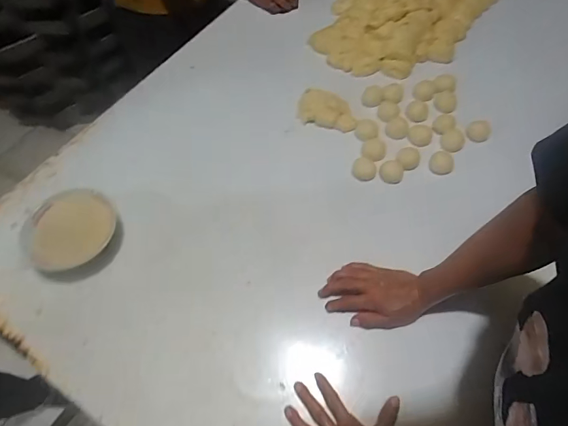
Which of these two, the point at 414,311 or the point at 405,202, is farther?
the point at 405,202

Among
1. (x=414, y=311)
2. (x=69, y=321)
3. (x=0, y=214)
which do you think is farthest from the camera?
(x=0, y=214)

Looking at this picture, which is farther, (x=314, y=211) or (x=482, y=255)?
(x=314, y=211)

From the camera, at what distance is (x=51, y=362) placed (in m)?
0.652

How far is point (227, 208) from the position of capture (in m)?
0.826

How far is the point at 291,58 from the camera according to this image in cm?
115.9

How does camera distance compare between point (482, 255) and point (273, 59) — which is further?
point (273, 59)

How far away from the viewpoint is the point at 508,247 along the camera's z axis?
0.502m

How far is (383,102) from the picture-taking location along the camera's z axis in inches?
34.80

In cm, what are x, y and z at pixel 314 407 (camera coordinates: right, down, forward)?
(4.8, 29.6, 58.8)

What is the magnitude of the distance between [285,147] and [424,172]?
1.031 ft

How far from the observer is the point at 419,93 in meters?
0.879

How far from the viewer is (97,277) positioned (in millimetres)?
733

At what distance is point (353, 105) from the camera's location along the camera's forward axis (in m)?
0.915

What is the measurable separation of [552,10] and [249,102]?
88.4 cm

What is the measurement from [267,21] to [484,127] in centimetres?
65.7

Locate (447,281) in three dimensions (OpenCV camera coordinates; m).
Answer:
(0.249, 0.103, 0.571)

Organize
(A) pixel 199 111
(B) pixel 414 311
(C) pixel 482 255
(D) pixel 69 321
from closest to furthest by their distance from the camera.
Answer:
(C) pixel 482 255 < (B) pixel 414 311 < (D) pixel 69 321 < (A) pixel 199 111

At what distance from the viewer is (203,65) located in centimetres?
105.4

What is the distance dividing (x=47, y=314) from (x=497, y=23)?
1221mm

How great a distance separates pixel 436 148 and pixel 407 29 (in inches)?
13.32

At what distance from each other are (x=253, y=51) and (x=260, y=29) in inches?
2.52

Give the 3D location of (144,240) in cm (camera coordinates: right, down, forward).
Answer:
(-26.9, 5.4, 77.5)
